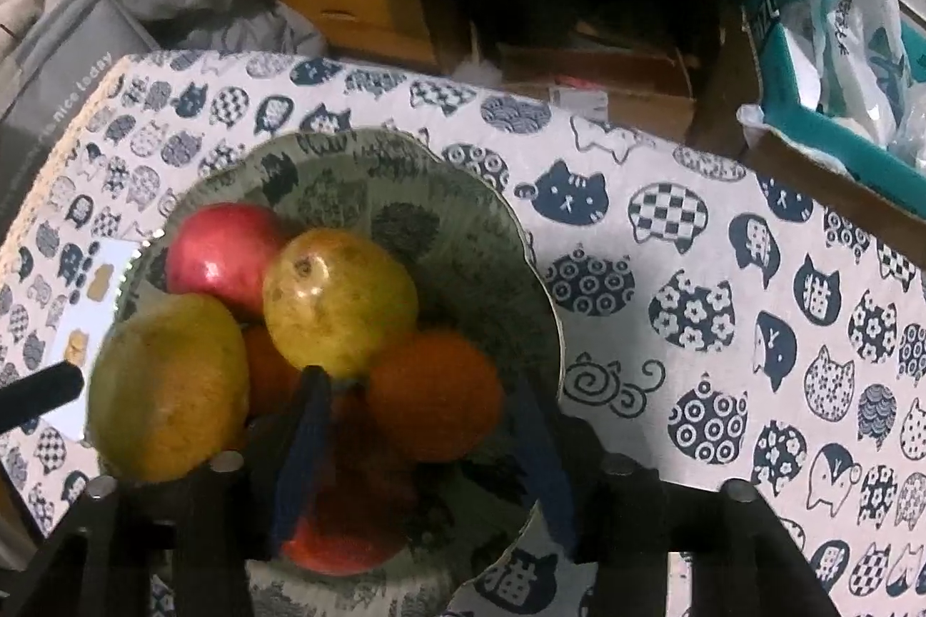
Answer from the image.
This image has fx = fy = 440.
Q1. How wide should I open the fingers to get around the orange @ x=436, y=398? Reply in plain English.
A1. I'd say 1.9 inches.

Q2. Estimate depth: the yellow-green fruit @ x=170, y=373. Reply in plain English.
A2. The yellow-green fruit @ x=170, y=373 sits about 5.3 inches away.

